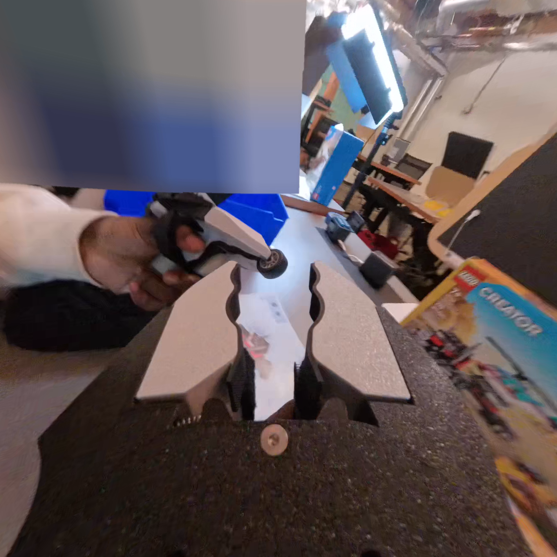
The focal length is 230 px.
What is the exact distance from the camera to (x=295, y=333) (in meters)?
0.363

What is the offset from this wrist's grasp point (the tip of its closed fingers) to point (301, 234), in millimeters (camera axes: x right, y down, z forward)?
(68, -117, 516)

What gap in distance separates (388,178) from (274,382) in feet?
8.992

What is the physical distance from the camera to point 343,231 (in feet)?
2.245

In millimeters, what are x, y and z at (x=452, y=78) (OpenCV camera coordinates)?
(3291, -3791, 4422)

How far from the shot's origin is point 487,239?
409mm

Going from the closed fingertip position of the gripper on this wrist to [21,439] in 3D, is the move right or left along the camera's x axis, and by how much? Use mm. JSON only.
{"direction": "left", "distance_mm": 190}

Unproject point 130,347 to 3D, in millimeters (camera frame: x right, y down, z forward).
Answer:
(-47, 22, 75)

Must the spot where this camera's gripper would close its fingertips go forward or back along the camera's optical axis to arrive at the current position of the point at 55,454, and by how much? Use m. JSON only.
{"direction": "back", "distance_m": 0.094}

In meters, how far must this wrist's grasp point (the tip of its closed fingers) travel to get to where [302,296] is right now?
0.306

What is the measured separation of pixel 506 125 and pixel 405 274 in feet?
12.114

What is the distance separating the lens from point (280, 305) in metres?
0.400

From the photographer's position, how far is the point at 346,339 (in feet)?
0.260

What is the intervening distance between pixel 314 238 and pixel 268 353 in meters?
0.436

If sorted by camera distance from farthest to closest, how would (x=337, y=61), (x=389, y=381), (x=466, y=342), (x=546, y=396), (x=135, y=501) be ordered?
(x=337, y=61) > (x=466, y=342) > (x=546, y=396) > (x=389, y=381) > (x=135, y=501)

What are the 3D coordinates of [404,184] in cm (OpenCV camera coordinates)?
(136.7, -101.8, 253.4)

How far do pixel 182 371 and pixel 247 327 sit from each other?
27.2 centimetres

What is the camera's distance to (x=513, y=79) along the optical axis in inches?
144.02

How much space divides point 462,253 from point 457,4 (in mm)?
4740

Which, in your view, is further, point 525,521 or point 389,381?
point 525,521

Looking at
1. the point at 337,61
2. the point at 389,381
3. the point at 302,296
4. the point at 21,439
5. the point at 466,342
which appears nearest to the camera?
the point at 389,381

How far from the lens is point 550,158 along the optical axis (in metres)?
0.376

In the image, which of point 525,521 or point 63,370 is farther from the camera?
point 525,521

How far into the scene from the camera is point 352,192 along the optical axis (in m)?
0.974

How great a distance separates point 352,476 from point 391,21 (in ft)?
19.881

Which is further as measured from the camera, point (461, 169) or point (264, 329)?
point (461, 169)

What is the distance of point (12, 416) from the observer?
0.182 metres
